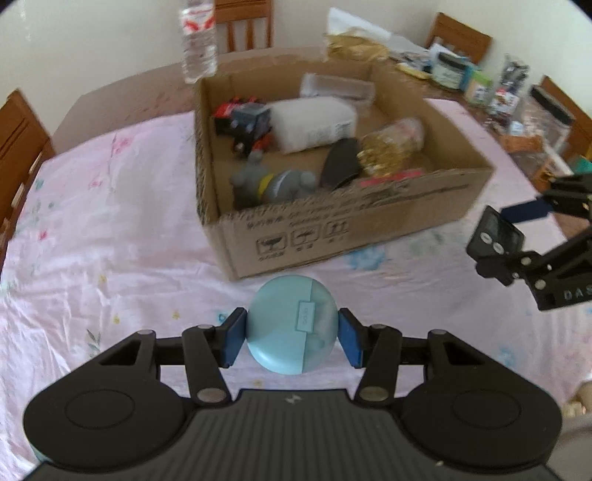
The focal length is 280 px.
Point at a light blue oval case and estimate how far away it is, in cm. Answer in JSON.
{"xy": [292, 313], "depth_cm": 13.8}
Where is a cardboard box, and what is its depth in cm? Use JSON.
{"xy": [262, 239], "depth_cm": 17.5}
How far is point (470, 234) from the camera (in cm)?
25.0
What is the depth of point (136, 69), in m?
0.902
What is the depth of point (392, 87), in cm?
30.7
